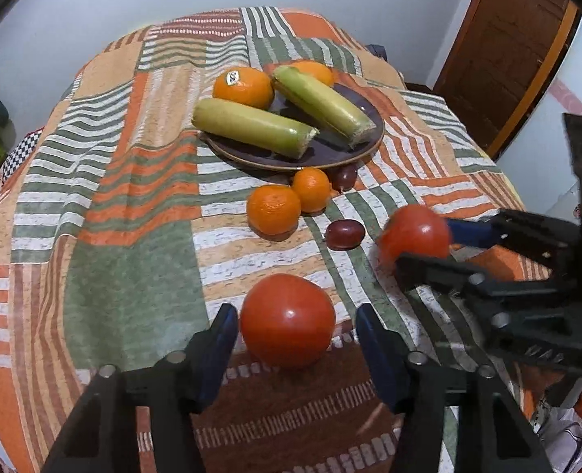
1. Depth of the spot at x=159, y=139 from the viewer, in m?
0.23 m
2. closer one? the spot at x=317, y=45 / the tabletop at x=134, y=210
the tabletop at x=134, y=210
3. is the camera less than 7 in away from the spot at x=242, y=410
yep
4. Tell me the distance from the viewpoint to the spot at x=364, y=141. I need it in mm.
223 mm
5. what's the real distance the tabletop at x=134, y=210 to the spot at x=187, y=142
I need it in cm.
8 cm
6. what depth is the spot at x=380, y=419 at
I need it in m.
0.10 m
